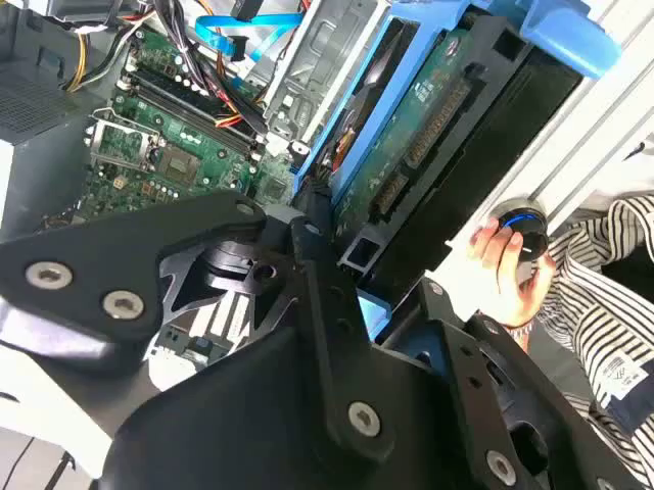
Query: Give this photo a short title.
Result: Gripper over an open computer
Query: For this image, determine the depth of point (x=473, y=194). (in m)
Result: approximately 0.111 m
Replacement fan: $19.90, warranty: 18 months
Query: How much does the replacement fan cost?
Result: The replacement fan costs $19.90.
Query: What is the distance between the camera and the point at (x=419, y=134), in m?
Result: approximately 0.108 m
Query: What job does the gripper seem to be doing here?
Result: It seems to be working on the parts inside an open computer.
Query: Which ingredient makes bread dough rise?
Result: Yeast
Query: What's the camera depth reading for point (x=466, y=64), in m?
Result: approximately 0.098 m
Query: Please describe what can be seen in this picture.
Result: A black gripper is held over an open computer with a green circuit board, cables and blue plastic parts, while a person in a striped top holds a round black object at the right.
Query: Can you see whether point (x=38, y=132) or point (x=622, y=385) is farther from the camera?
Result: point (x=622, y=385)
